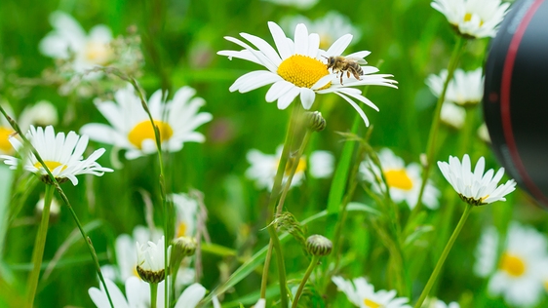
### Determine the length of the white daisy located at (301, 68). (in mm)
53

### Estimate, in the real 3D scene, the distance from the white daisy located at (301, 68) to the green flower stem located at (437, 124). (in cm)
6.5

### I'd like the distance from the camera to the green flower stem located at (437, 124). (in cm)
43.1

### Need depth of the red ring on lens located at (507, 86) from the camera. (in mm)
408

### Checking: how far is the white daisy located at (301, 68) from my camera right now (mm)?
383

